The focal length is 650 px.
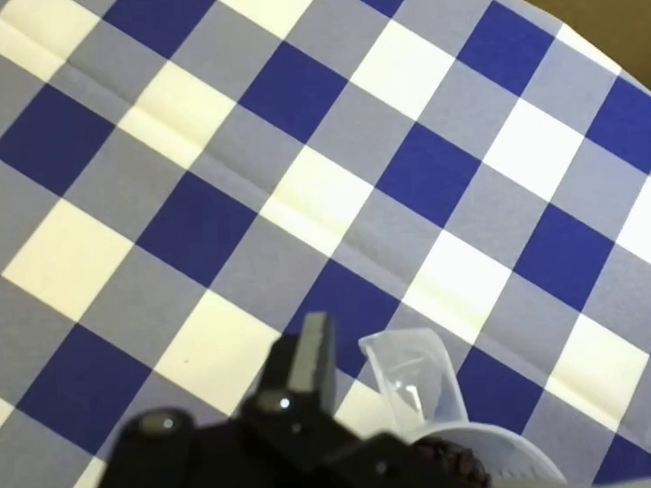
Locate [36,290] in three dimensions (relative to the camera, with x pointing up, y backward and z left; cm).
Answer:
(-2.2, -31.2, 13.2)

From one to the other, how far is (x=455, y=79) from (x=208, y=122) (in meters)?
0.132

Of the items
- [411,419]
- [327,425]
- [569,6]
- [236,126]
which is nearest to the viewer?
[327,425]

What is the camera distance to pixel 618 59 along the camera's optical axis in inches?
50.17

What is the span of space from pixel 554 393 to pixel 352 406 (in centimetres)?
9.9

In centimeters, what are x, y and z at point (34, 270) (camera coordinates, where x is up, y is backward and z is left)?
(-1.3, -31.5, 13.4)

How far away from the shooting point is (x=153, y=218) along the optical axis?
1.059 ft

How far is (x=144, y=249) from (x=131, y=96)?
80mm

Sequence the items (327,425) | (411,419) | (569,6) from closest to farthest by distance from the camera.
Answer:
1. (327,425)
2. (411,419)
3. (569,6)

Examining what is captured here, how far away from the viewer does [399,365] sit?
0.303 m

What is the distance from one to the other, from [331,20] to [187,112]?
0.302 ft

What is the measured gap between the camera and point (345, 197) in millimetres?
329

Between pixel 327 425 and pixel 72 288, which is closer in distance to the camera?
pixel 327 425

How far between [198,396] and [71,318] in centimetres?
6.9

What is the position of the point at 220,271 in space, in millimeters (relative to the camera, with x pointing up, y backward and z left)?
(-13, -317, 49)

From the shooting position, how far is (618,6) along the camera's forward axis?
129.7 cm

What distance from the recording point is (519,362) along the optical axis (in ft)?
1.015

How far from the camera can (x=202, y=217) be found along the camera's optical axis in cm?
32.4

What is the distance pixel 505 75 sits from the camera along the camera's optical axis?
350 millimetres

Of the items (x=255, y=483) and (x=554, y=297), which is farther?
(x=554, y=297)

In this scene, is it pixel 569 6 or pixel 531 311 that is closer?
pixel 531 311

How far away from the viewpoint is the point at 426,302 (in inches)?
12.43

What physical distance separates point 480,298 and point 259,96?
0.501 ft
